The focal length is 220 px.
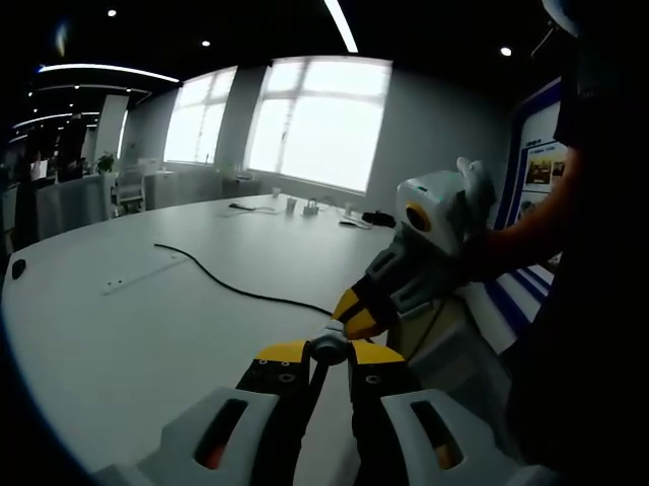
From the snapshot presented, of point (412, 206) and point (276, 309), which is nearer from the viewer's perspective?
point (412, 206)

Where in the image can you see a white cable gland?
(327,345)

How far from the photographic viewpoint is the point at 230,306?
1.364 ft

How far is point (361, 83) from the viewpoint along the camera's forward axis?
6.832ft

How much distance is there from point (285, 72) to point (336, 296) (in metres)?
3.26

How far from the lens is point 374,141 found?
2.24 meters

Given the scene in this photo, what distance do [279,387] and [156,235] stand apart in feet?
2.75

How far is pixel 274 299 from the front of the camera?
481mm

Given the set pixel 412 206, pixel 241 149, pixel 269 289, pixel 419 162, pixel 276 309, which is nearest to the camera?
pixel 412 206

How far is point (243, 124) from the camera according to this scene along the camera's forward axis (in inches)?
104.54

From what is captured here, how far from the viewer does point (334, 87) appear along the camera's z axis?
7.218ft

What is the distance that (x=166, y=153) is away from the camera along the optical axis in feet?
11.16

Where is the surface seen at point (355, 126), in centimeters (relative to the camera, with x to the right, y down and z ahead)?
(32.5, -142.4, 226.5)

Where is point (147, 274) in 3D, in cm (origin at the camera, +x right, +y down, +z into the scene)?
(-46.5, 7.6, 40.5)

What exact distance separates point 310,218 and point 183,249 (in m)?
0.91

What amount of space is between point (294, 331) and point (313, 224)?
0.91 m

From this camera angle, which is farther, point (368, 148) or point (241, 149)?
point (241, 149)

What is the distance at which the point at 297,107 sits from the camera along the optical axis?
2.42m
